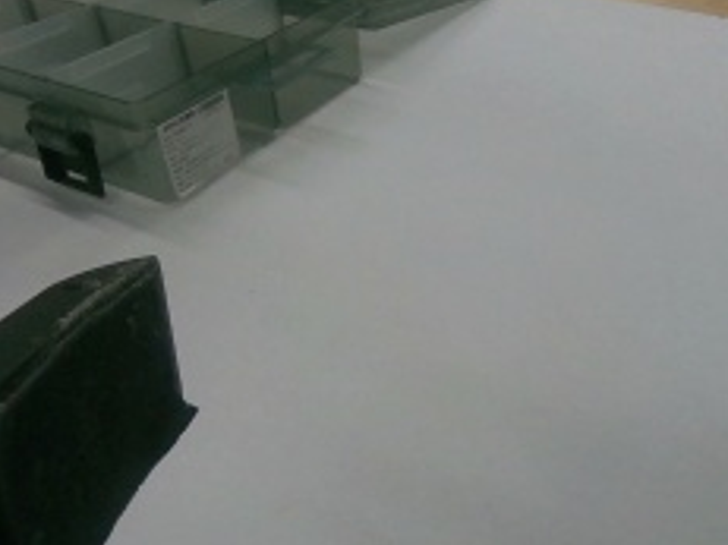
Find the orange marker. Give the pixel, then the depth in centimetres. No orange marker visible.
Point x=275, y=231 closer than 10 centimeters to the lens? No.
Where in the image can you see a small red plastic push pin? No small red plastic push pin visible.
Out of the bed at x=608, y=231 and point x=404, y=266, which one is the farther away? Not visible.
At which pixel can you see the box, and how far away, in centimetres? x=111, y=58, 28.0 centimeters
